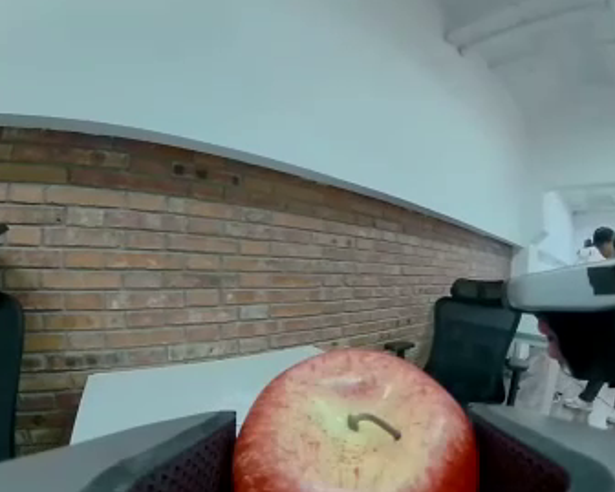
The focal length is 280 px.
From where the camera is, is the surface at (277, 465) the more distant one compared to the surface at (224, 139)? Return a boolean. Answer: False
From where the camera is, is the surface at (377, 470) the more distant one compared to the surface at (453, 185)? Return a boolean. Answer: False
Estimate the distance that separates the surface at (427, 141) and the surface at (412, 119). Answer: About 0.15 metres
What depth does the camera see the surface at (427, 141) at? Answer: About 1.38 metres
